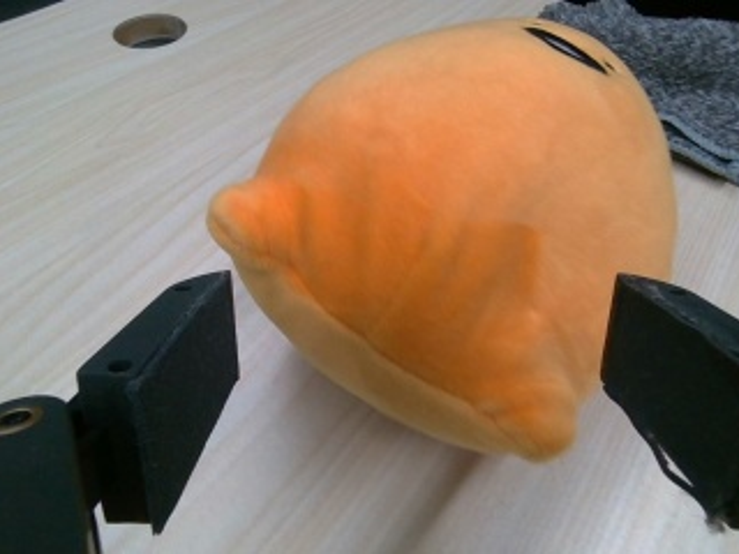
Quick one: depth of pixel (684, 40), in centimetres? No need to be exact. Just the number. 28
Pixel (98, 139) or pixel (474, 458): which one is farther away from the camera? pixel (98, 139)
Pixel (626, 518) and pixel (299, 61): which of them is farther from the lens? pixel (299, 61)
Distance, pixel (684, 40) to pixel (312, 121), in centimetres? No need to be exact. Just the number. 26
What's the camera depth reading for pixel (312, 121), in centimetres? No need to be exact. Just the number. 13
